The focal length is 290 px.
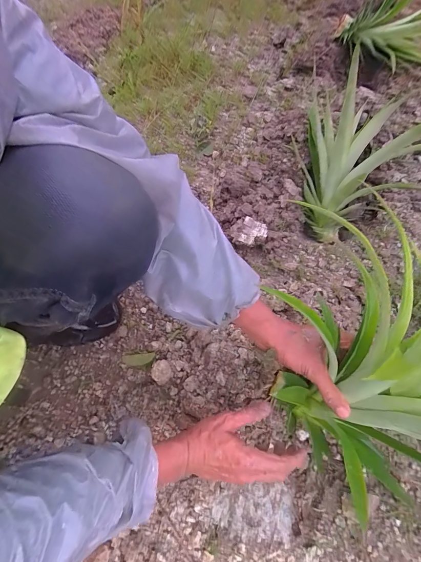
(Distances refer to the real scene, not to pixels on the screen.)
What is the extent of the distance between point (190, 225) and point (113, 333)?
32.8 centimetres

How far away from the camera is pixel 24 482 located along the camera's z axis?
0.271m

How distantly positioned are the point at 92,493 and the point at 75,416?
0.252 metres

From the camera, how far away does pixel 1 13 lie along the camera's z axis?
184mm

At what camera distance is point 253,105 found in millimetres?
825

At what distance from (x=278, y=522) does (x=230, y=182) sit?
2.105 ft

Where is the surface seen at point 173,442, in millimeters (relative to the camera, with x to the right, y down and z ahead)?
(-49, 212, 380)

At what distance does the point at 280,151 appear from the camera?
708mm

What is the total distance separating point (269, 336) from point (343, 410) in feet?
0.391

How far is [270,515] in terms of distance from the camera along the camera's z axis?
1.539 feet

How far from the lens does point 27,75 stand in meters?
0.200

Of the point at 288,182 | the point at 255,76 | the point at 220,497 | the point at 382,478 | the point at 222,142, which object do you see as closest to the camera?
the point at 382,478

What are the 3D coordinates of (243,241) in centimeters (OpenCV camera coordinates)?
(6.7, -7.9, 58.3)

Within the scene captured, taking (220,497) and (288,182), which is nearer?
(220,497)

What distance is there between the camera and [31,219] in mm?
191

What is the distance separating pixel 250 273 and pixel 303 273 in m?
0.288

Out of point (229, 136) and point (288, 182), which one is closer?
point (288, 182)

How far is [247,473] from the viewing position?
0.364 meters

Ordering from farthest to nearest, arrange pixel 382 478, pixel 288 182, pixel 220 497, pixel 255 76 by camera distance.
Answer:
1. pixel 255 76
2. pixel 288 182
3. pixel 220 497
4. pixel 382 478

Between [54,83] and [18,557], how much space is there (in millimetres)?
372

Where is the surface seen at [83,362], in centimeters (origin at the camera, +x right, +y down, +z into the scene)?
(-24.0, 15.4, 54.6)

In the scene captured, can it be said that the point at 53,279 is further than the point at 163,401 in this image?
No

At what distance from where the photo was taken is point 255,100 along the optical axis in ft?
2.714
